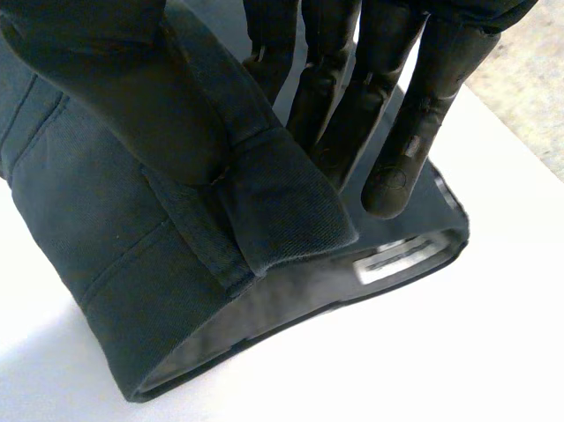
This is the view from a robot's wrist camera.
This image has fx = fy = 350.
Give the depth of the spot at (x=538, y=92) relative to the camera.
572 mm
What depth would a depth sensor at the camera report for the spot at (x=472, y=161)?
448 mm
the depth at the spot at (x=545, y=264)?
377 mm
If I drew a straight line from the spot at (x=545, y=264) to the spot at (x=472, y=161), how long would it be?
147 mm
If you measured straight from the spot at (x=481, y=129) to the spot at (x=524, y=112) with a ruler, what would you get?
126 mm
